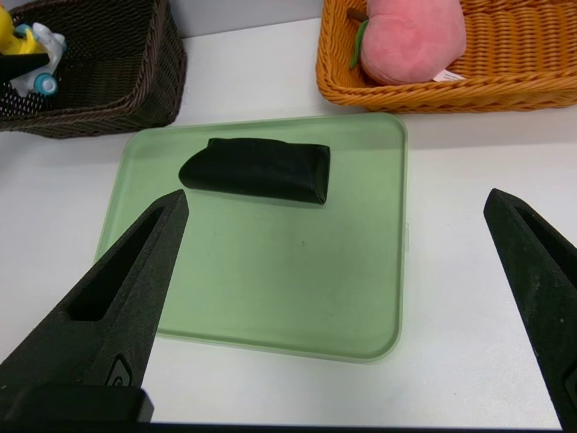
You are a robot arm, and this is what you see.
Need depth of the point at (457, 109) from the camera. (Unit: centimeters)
41 cm
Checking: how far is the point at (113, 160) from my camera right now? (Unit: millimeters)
569 mm
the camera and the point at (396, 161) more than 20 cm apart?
Yes
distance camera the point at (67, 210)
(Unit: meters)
0.56 m
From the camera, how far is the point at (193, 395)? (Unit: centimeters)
41 cm
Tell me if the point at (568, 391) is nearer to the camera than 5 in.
Yes
